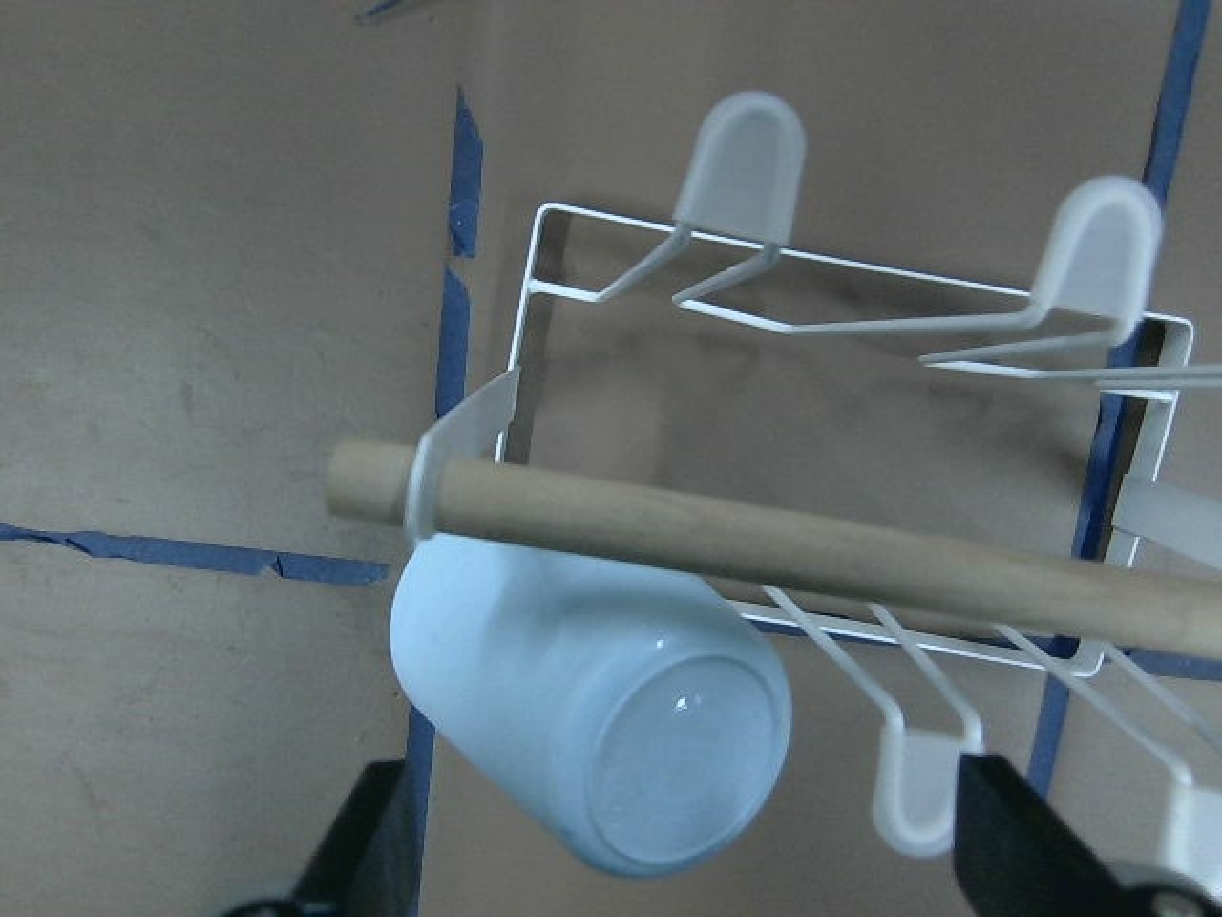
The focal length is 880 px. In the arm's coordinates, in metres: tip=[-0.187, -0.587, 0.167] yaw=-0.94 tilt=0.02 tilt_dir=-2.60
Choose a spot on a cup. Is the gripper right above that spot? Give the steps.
Cup: at (604, 688)
Going straight down, the gripper lands at: (678, 761)
Gap right in the picture ≈ -0.014 m
Gap up in the picture ≈ 0.015 m
Picture right, in the arm's axes = (cos(yaw), sin(yaw)) = (cos(-0.94), sin(-0.94)) = (0.590, -0.808)
Picture up, in the arm's axes = (-sin(yaw), cos(yaw)) = (0.808, 0.590)
Move = gap right · picture right + gap up · picture up = -0.014 · (0.590, -0.808) + 0.015 · (0.808, 0.590) = (0.004, 0.020) m
Goal = tip + move = (-0.187, -0.587) + (0.004, 0.020) = (-0.183, -0.567) m
Distance to move = √(0.004² + 0.020²) = 0.02040 m
Lined up (within 0.02 m)? 0.02040 ≥ 0.02, so no
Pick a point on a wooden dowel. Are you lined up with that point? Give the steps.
Wooden dowel: at (787, 549)
Going straight down, the gripper lands at: (678, 761)
Gap right in the picture ≈ 0.017 m
Gap up in the picture ≈ 0.044 m
Picture right, in the arm's axes = (cos(yaw), sin(yaw)) = (cos(-0.94), sin(-0.94)) = (0.590, -0.808)
Picture up, in the arm's axes = (-sin(yaw), cos(yaw)) = (0.808, 0.590)
Move = gap right · picture right + gap up · picture up = 0.017 · (0.590, -0.808) + 0.044 · (0.808, 0.590) = (0.046, 0.012) m
Goal = tip + move = (-0.187, -0.587) + (0.046, 0.012) = (-0.141, -0.575) m
Distance to move = √(0.046² + 0.012²) = 0.048 m
Lined up (within 0.02 m)? 0.048 ≥ 0.02, so no
